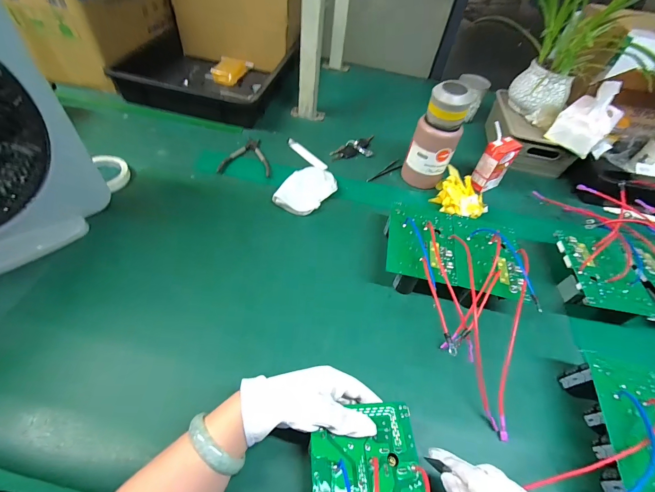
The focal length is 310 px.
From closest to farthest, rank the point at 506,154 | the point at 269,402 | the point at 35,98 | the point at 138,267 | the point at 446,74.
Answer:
the point at 269,402
the point at 35,98
the point at 138,267
the point at 506,154
the point at 446,74

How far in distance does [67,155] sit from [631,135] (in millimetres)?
1240

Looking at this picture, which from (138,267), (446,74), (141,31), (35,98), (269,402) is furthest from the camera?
(446,74)

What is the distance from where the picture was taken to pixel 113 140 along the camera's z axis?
2.127 feet

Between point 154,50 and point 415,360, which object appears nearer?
point 415,360

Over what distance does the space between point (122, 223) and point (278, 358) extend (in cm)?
35.9

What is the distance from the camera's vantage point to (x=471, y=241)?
521mm

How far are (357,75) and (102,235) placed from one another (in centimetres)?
86.9

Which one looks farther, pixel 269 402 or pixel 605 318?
pixel 605 318

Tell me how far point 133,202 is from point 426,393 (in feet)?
1.89

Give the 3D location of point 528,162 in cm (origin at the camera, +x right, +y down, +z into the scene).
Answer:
(47.3, -19.6, 73.3)

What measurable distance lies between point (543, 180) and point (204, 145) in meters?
0.78

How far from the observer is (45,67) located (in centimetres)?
73.5

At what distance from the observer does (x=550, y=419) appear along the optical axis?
1.362 ft

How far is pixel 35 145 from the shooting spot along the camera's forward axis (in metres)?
0.43

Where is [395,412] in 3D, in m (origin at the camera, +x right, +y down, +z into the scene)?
(0.075, 0.184, 0.344)

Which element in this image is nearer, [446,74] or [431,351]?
[431,351]

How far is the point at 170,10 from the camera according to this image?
0.87 meters

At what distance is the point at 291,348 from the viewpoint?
17.05 inches

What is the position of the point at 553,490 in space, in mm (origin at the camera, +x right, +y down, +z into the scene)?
(256, 277, 353)

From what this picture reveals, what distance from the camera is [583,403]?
41.7cm

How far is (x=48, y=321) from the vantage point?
1.373ft

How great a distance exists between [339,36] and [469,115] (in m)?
0.46
